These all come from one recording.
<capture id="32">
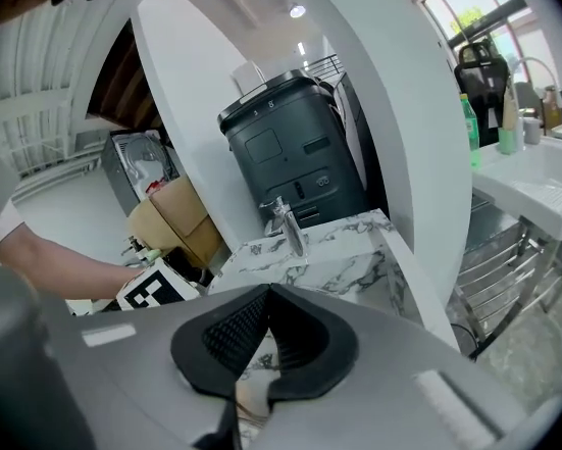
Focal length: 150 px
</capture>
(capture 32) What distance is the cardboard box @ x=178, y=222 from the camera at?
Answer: 65.2 cm.
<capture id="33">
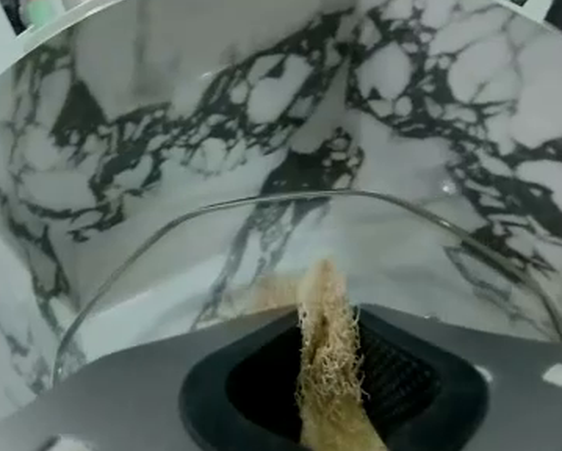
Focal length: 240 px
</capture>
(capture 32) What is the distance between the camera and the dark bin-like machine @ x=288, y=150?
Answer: 62.9 cm.
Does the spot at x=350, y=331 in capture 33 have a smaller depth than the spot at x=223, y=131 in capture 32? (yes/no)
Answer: Yes.
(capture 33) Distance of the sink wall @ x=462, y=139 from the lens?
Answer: 10.2 cm.
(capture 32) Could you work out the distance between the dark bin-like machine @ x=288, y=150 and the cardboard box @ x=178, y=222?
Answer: 61.4 cm.
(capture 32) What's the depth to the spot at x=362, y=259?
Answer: 32.7 cm.
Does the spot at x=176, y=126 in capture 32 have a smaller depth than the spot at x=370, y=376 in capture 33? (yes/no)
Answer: No.
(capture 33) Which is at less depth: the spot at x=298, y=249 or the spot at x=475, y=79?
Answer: The spot at x=475, y=79.
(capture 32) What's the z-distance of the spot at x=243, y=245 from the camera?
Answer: 51.6 cm.
